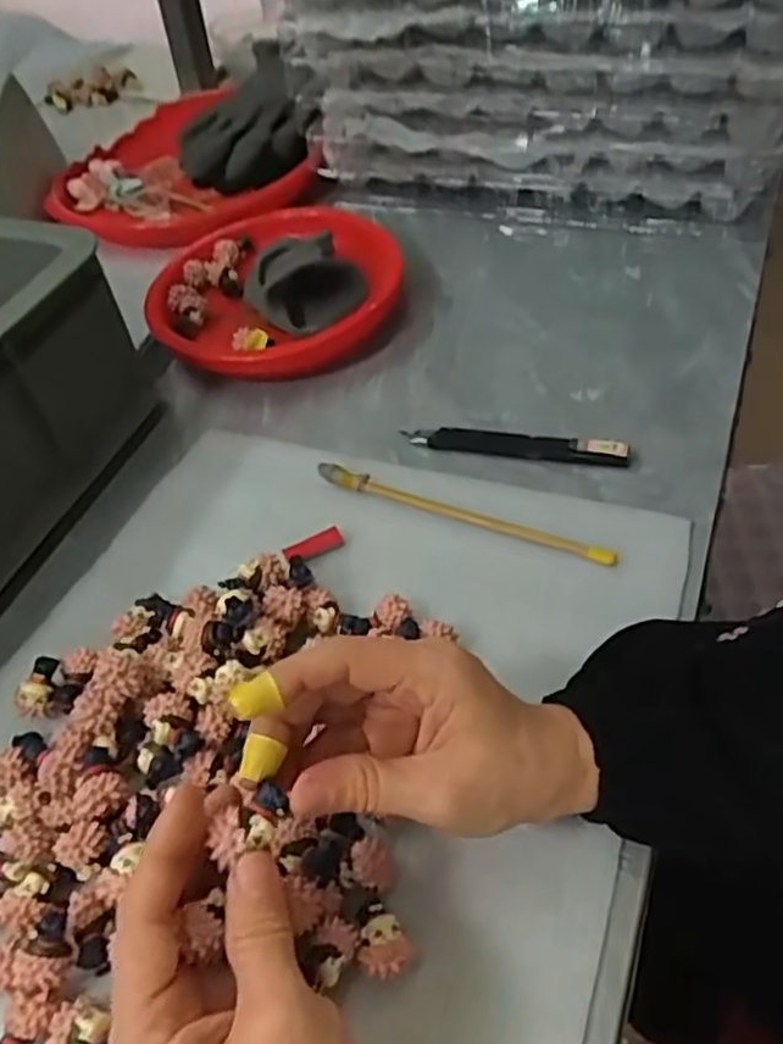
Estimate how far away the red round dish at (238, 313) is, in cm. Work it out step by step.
Edges: (151, 333), (404, 260)
Actual span parallel to the image plane ~ 19.1 cm
Span in pixels = sqrt((404 - 151)**2 + (333 - 260)**2) = 263 px
Focal length ~ 790 px
Distance = focal length * actual span / span in pixels = 790 * 19.1 / 263 = 57.4 cm
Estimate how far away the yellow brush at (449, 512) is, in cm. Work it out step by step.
Edges: (318, 469), (616, 563)
Actual span parallel to the image plane ~ 17.6 cm
Span in pixels = sqrt((616 - 318)**2 + (563 - 469)**2) = 312 px
Distance = focal length * actual span / span in pixels = 790 * 17.6 / 312 = 44.6 cm
